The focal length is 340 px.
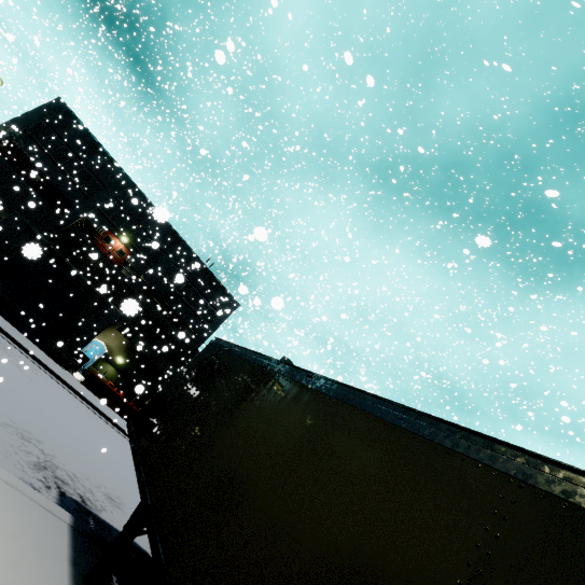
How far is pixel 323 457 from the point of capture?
355 cm

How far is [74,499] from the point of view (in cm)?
756

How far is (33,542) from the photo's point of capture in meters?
4.60

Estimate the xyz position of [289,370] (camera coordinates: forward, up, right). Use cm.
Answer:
(536, -122, -6)

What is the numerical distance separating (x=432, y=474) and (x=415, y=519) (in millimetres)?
362

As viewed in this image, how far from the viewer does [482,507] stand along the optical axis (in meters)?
2.34

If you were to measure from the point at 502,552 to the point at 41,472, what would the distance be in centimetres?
890

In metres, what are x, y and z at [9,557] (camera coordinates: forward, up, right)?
(3.99, -3.11, -3.32)

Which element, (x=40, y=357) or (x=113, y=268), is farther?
(x=113, y=268)

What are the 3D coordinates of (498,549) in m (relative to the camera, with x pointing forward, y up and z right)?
(2.12, -1.58, 1.26)

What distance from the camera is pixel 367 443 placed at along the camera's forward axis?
132 inches

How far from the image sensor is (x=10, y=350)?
15880mm

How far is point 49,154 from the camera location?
97.1ft

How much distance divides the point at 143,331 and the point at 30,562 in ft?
100

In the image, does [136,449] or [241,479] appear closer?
[241,479]

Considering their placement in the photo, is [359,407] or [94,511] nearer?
[359,407]

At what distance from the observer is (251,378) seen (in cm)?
592

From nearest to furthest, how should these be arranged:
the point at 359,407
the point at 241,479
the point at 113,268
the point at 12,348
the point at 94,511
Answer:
the point at 359,407 → the point at 241,479 → the point at 94,511 → the point at 12,348 → the point at 113,268

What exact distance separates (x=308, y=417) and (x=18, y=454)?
710cm

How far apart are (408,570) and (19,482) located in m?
6.30

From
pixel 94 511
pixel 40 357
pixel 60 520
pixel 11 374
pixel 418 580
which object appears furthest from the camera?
pixel 40 357

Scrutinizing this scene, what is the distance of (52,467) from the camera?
26.6 ft

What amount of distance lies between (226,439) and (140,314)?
101 ft
